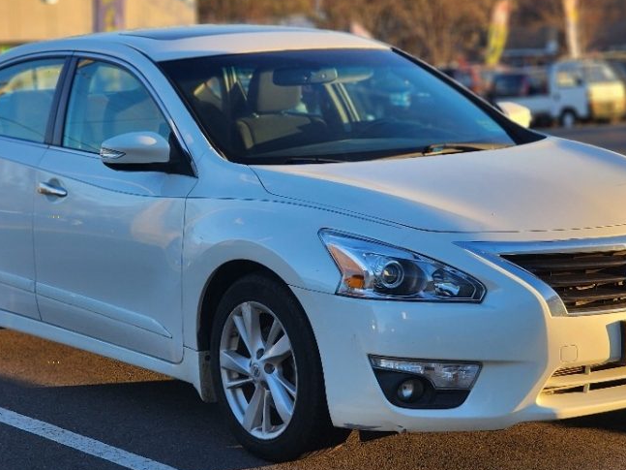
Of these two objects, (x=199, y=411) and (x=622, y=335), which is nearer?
(x=622, y=335)

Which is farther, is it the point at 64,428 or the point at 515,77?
the point at 515,77

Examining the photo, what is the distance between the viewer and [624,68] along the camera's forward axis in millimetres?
37146

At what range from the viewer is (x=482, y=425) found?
462 cm

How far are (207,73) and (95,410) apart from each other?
1599mm

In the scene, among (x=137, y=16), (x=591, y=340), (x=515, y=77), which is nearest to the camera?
(x=591, y=340)

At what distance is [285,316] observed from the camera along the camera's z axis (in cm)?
485

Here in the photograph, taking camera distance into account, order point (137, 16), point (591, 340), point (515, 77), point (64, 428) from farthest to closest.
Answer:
point (137, 16) > point (515, 77) > point (64, 428) > point (591, 340)

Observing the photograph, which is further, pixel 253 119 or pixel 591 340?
pixel 253 119

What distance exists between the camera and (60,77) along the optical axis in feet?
21.3

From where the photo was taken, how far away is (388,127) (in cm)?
592

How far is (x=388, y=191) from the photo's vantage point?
4939 millimetres

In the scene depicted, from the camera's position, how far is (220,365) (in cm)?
524

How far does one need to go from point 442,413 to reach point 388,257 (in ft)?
1.89

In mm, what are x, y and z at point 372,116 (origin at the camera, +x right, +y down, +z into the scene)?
(273, -538, 6011)

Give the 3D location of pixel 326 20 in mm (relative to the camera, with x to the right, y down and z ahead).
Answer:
(516, -8150, 50255)

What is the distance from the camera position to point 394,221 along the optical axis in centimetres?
473

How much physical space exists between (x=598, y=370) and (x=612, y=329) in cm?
16

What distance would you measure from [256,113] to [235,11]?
5288 cm

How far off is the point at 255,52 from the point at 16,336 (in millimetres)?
2498

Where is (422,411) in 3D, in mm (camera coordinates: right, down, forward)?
(384, 618, 4635)

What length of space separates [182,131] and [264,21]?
169 ft

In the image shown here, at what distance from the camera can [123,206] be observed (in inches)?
224
